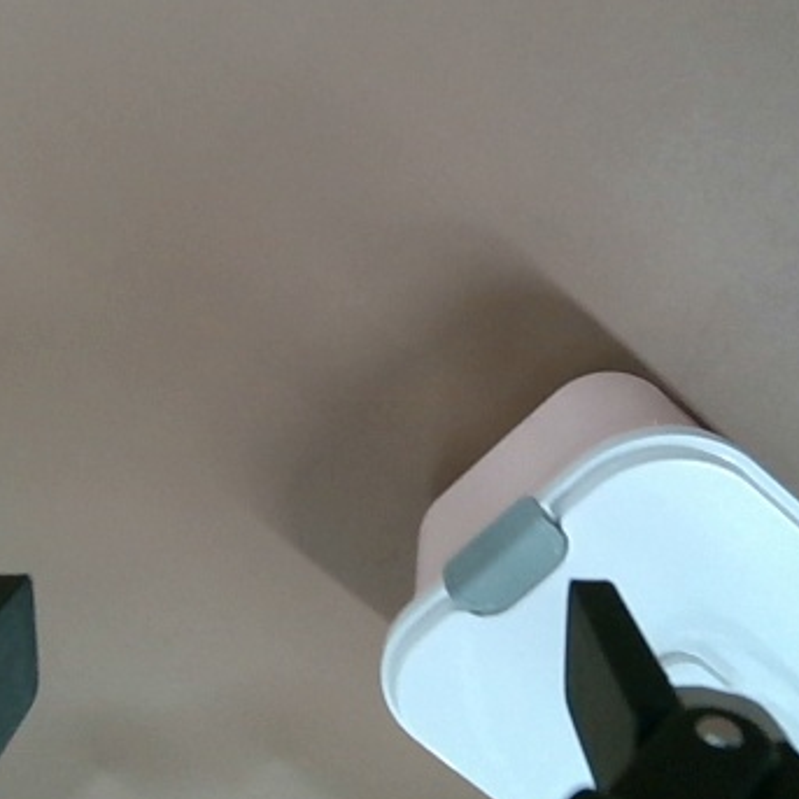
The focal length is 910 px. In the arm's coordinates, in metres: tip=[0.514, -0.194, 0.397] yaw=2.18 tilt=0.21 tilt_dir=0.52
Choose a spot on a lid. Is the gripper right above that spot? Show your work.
Lid: at (755, 606)
Going straight down, the gripper lands at: (350, 192)
Offset right in the picture ≈ 0.206 m
Offset up in the picture ≈ -0.186 m
Picture right, in the arm's axes = (cos(yaw), sin(yaw)) = (cos(2.18), sin(2.18)) = (-0.572, 0.820)
Picture up, in the arm's axes = (-sin(yaw), cos(yaw)) = (-0.820, -0.572)
Move = offset right × picture right + offset up × picture up = 0.206 × (-0.572, 0.820) + (-0.186) × (-0.820, -0.572) = (0.035, 0.275) m
Target = tip + move = (0.514, -0.194) + (0.035, 0.275) = (0.549, 0.081) m
Length of the move = √(0.035² + 0.275²) = 0.277 m
Lined up (within 0.02 m)? 0.277 ≥ 0.02, so no
